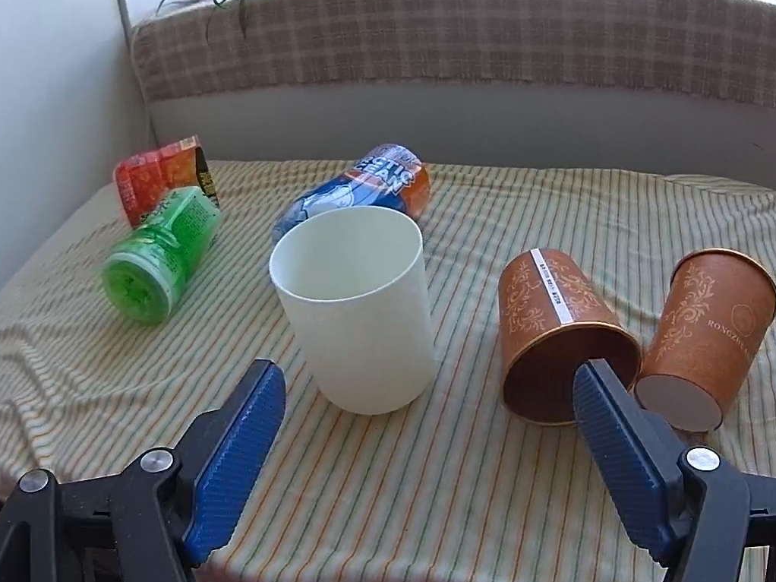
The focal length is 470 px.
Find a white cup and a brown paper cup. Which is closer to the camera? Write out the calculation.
White cup: at (348, 273), depth ≈ 25.3 cm
Brown paper cup: at (719, 311), depth ≈ 19.7 cm
Compare the depths: 19.7 < 25.3
Answer: brown paper cup
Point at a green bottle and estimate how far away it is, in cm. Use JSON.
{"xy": [145, 273], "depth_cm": 28.5}
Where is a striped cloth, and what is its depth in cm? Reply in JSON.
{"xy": [449, 529], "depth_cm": 18.6}
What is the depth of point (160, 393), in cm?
25.3
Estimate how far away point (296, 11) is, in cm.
50.9
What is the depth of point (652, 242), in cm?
34.1
